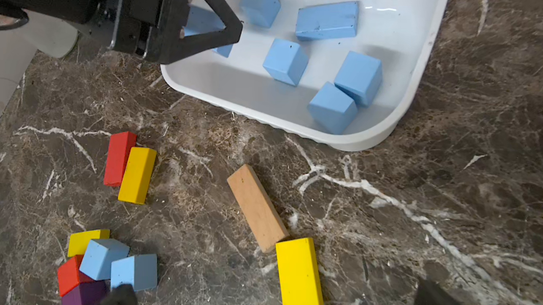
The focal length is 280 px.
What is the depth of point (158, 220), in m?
0.312
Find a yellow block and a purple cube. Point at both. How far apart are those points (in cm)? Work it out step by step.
Yellow block: pixel (302, 302), depth: about 22.0 cm
Purple cube: pixel (86, 295), depth: about 29.1 cm
Offset across the image: about 21.7 cm
Depth offset = 29.1 - 22.0 = 7.1 cm
Distance = sqrt(offset across the image^2 + depth offset^2) = sqrt(21.7^2 + 7.1^2) = 22.8 cm
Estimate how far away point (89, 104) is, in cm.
42.0
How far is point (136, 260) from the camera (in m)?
0.274
